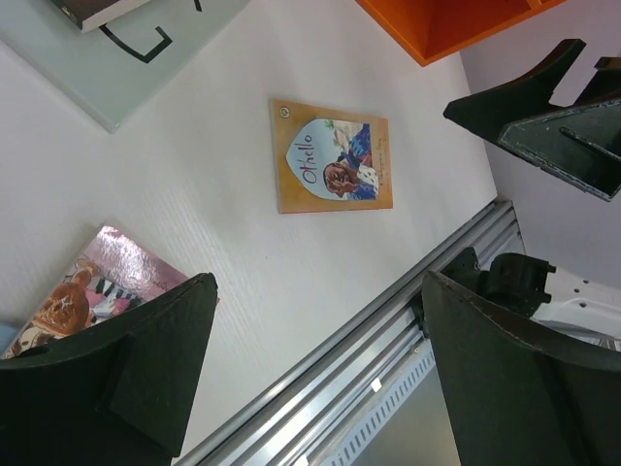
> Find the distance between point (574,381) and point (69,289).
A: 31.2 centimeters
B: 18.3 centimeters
A
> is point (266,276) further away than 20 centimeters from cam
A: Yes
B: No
A
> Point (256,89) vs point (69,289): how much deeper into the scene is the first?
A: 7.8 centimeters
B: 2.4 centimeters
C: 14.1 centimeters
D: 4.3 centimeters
C
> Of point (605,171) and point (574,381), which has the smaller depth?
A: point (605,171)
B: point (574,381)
B
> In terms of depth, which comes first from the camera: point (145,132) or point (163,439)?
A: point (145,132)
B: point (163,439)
B
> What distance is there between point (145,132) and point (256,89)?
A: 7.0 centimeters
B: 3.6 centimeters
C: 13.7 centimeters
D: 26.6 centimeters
C
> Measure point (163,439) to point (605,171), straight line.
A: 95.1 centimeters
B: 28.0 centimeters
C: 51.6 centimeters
B
